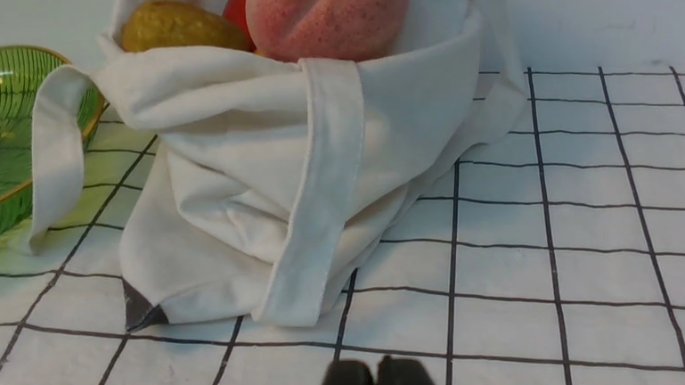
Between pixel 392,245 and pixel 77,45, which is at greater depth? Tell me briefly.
Probably pixel 77,45.
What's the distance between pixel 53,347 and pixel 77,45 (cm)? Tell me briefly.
I'd say 34.5 centimetres.
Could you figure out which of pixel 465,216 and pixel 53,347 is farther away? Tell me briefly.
My answer is pixel 465,216.
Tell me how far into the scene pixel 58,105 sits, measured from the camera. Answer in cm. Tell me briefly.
Its depth is about 45.5 centimetres.
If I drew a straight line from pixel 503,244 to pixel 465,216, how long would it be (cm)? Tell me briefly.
I'd say 3.1 centimetres.
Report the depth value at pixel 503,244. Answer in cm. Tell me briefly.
Maybe 42.1 centimetres.
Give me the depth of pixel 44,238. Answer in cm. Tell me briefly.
Depth: 43.1 centimetres.
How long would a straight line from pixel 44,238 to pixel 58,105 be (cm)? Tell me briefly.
Close to 7.7 centimetres.
